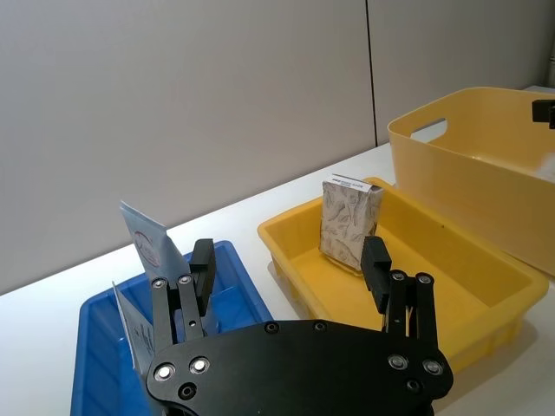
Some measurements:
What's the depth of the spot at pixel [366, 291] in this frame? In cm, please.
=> It's roughly 40.3cm from the lens.
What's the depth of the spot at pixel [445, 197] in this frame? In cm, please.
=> It's roughly 42.5cm from the lens.
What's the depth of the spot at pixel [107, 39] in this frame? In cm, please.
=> It's roughly 43.3cm from the lens.
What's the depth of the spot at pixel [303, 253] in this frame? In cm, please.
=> It's roughly 46.7cm from the lens.
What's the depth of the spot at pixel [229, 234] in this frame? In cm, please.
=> It's roughly 56.4cm from the lens.
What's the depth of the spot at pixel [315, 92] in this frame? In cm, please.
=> It's roughly 61.7cm from the lens.
